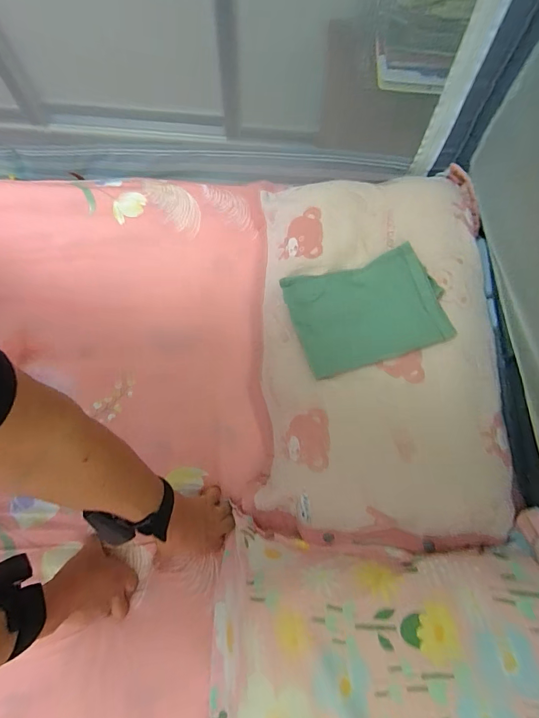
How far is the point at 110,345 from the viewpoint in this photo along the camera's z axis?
0.561 metres

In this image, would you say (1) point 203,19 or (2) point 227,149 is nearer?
(2) point 227,149

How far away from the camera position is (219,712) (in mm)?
423

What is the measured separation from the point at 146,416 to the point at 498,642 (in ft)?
1.664

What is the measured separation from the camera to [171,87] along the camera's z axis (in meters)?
1.138

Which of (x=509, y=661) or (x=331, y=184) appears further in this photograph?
(x=331, y=184)

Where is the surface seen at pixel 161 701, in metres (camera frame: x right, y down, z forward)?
(-0.134, 0.425, 0.436)

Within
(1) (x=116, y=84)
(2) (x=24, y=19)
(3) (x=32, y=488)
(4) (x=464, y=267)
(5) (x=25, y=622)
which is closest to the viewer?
(3) (x=32, y=488)

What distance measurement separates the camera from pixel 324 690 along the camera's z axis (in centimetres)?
35.9

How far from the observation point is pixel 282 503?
46.6 centimetres

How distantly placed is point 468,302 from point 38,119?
139.0 cm

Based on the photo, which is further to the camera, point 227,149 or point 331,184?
point 227,149

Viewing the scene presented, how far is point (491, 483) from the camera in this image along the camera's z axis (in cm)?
41.3

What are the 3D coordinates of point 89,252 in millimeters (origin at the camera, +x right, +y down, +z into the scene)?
(-297, -176, 582)

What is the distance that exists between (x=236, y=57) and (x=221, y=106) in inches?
5.78

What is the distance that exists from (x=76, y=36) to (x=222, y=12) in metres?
0.419

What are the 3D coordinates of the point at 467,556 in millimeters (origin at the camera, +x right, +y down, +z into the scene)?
(234, 234, 416)

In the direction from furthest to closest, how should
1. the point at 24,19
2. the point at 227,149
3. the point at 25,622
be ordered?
the point at 24,19 > the point at 227,149 > the point at 25,622

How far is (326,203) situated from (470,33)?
0.239m

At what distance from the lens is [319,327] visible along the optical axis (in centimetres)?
49.4

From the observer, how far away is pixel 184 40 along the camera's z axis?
1042mm

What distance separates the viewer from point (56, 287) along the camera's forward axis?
1.893 feet

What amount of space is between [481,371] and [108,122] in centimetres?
133.6
